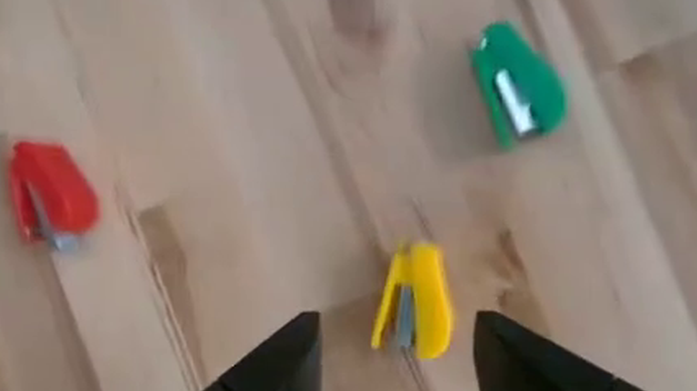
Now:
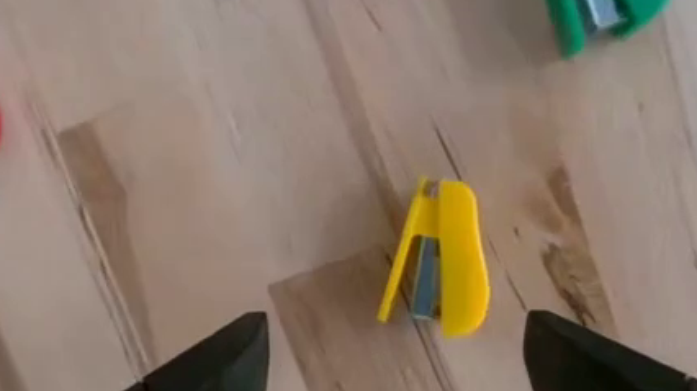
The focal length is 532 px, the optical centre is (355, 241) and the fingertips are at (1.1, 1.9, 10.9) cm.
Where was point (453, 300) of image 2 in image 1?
[425, 331]
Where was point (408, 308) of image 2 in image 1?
[395, 339]
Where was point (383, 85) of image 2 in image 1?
[374, 176]
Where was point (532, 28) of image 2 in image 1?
[479, 130]
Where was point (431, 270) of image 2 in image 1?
[408, 309]
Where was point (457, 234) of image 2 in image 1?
[426, 281]
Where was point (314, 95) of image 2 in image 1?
[324, 185]
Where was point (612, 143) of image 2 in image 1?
[545, 211]
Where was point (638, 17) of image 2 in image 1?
[546, 125]
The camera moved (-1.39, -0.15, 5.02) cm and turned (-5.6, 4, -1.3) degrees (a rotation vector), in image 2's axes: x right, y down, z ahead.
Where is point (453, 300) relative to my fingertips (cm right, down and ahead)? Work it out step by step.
Match in image 1: (425, 331)
Lens distortion: small
With the camera's turn undone = (425, 331) rotated by (5.6, -4, 1.3) degrees = (385, 279)
Disparity in x = 385 - 453 = -68 px
Pixels from centre = 385 - 355 = 30 px
Depth = (focal length * move right - pixels from centre * move ahead) / disparity = (532 * (-1.39) - 30 * 5.02) / (-68) = (-739.48 - 150.6) / (-68) = -890.08 / (-68) = 13.1 cm
Right of the camera = (x - centre x) * depth / focal length = (453 - 355) * 13.1 / 532 = 2.4 cm
Down from the camera = (y - centre y) * depth / focal length = (300 - 241) * 13.1 / 532 = 1.5 cm
From the fingertips = (right, down, depth) - fingertips = (2.4, 1.5, 13.1) - (1.1, 1.9, 10.9) = (1.3, -0.4, 2.2) cm
If I closed now, would that point be between the fingertips? no
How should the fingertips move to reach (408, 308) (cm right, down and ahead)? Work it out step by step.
Match in image 1: (395, 339)
Lens distortion: small
With the camera's turn undone = (395, 339) rotated by (5.6, -4, 1.3) degrees = (356, 286)
Disparity in x = 356 - 408 = -52 px
Pixels from centre = 356 - 355 = 1 px
Depth = (focal length * move right - pixels from centre * move ahead) / disparity = (532 * (-1.39) - 1 * 5.02) / (-52) = (-739.48 - 5.02) / (-52) = -744.5 / (-52) = 14.3 cm
Right of the camera = (x - centre x) * depth / focal length = (408 - 355) * 14.3 / 532 = 1.4 cm
Down from the camera = (y - centre y) * depth / focal length = (308 - 241) * 14.3 / 532 = 1.8 cm
From the fingertips = (right, down, depth) - fingertips = (1.4, 1.8, 14.3) - (1.1, 1.9, 10.9) = (0.3, -0.1, 3.4) cm
If I closed now, would that point be between the fingertips? no
